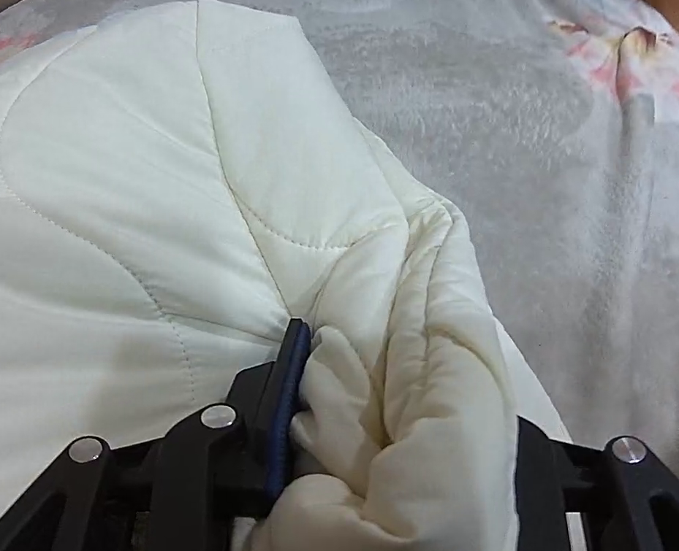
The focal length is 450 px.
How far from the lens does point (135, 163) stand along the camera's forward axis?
0.129m

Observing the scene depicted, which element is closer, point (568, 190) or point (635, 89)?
point (568, 190)

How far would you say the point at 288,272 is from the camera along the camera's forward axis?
0.135 m

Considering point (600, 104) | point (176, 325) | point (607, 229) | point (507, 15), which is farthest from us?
point (507, 15)

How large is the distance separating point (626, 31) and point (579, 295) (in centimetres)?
33.8

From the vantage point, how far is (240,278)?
0.442ft

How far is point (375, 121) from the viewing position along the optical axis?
26.5cm

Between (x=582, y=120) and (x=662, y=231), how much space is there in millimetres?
104

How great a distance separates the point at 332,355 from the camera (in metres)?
0.110

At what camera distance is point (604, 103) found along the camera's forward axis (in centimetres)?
28.4

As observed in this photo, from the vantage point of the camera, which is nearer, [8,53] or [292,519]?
[292,519]

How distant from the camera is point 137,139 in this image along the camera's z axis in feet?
0.427

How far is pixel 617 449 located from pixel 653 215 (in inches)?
8.59

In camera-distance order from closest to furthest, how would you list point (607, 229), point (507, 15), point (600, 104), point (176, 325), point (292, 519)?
1. point (292, 519)
2. point (176, 325)
3. point (607, 229)
4. point (600, 104)
5. point (507, 15)

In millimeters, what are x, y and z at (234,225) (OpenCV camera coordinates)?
(-33, -15, 138)

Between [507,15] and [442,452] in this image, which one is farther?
[507,15]

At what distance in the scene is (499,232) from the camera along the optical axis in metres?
0.220

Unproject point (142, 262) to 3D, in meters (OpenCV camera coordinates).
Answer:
(-0.061, -0.003, 0.131)

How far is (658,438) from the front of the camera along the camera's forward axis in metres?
0.155

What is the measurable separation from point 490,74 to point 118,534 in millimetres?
338

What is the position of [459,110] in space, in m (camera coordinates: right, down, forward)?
(0.079, -0.107, 0.273)

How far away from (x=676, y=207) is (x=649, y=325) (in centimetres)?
9.9

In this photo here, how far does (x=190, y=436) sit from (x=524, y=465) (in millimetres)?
59
